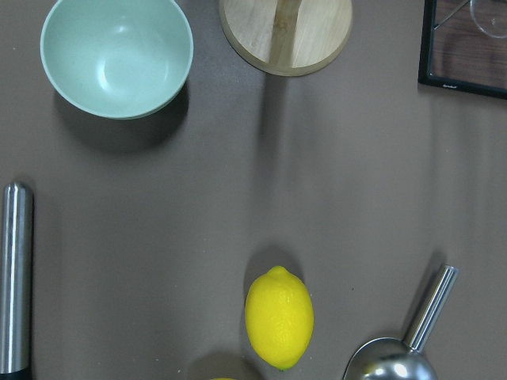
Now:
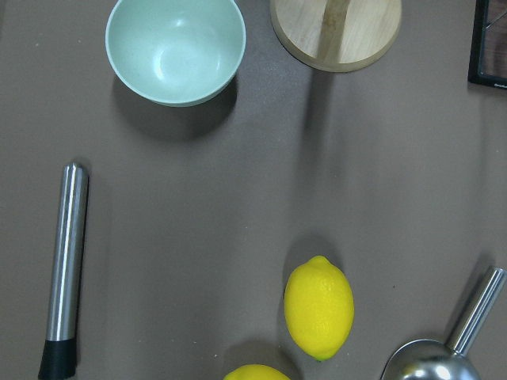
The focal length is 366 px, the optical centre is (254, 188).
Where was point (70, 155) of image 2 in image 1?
[10, 175]
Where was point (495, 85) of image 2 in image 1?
[444, 85]
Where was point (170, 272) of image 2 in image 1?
[127, 291]
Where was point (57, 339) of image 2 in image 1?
[9, 370]
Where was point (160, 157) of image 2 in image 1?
[110, 172]
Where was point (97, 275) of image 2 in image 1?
[50, 299]
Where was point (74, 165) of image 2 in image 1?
[15, 185]
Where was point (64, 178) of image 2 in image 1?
[5, 200]
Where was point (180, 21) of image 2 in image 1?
[123, 27]
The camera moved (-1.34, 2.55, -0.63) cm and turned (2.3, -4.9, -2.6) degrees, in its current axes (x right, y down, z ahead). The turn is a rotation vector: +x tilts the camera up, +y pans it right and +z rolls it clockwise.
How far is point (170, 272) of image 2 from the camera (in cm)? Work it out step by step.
Match in image 1: (127, 291)
Lens distortion: small
Without the rotation = (127, 291) rotated by (-2.3, 4.9, 2.6) degrees = (155, 299)
Parallax in y = 299 − 272 = 27 px
Pixels from centre = 299 − 188 = 111 px
Depth = (focal length × move down − pixels from centre × move ahead) / parallax = (366 × 2.55 − 111 × (-0.63)) / 27 = (933.3 − (-69.93)) / 27 = 1003.23 / 27 = 37.2 cm
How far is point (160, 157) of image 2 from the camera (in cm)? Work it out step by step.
Match in image 1: (110, 172)
Lens distortion: small
Without the rotation = (110, 172) rotated by (-2.3, 4.9, 2.6) degrees = (146, 181)
Parallax in y = 181 − 157 = 24 px
Pixels from centre = 181 − 188 = -7 px
Depth = (focal length × move down − pixels from centre × move ahead) / parallax = (366 × 2.55 − (-7) × (-0.63)) / 24 = (933.3 − 4.41) / 24 = 928.89 / 24 = 38.7 cm
